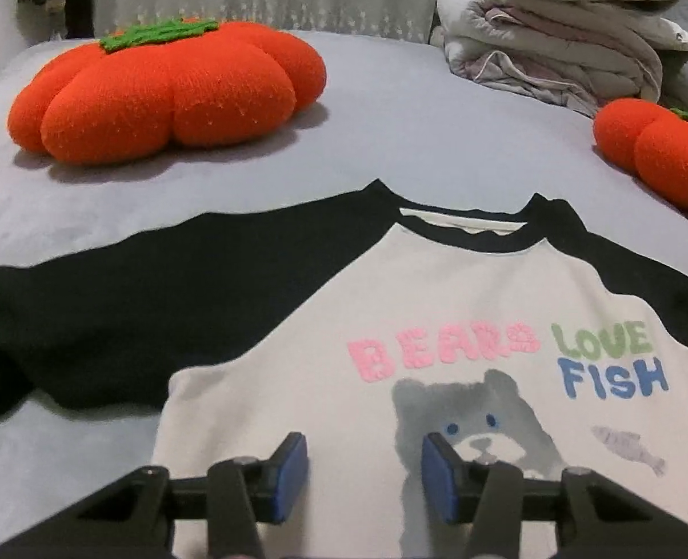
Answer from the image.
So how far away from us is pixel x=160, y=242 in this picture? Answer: 26.2 cm
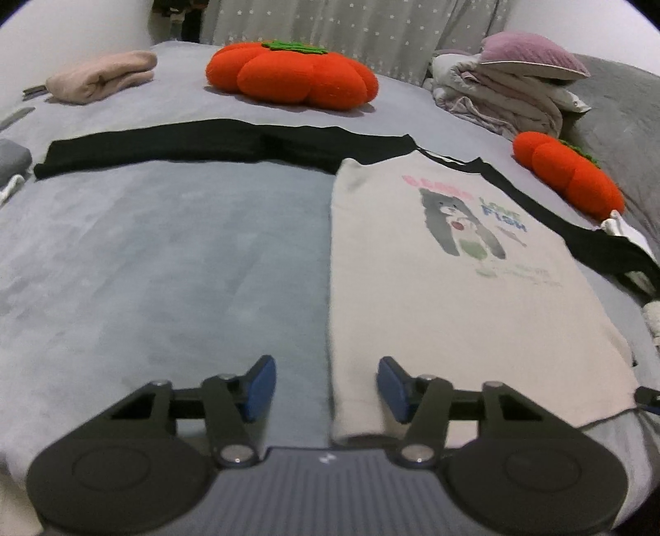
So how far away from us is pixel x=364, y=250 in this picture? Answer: 24.4 cm
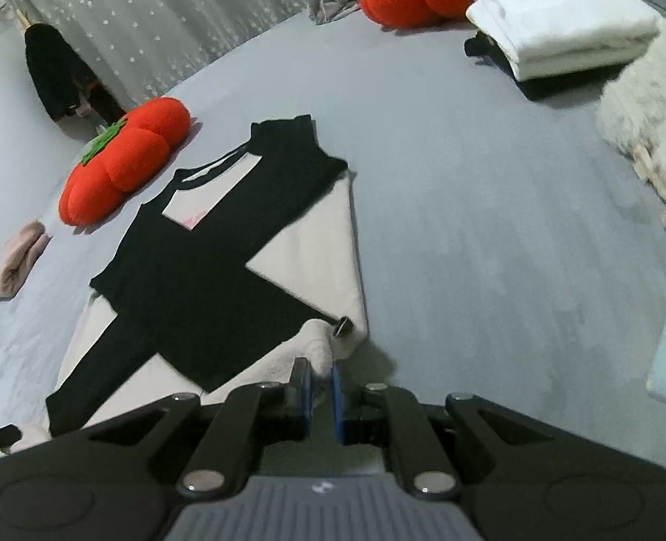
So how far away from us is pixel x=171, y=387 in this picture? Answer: 28.4 cm
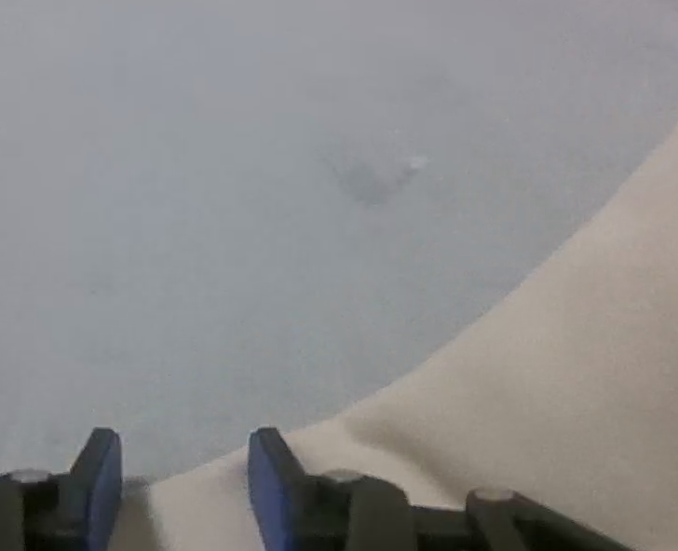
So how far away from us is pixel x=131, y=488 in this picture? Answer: 16.1 cm
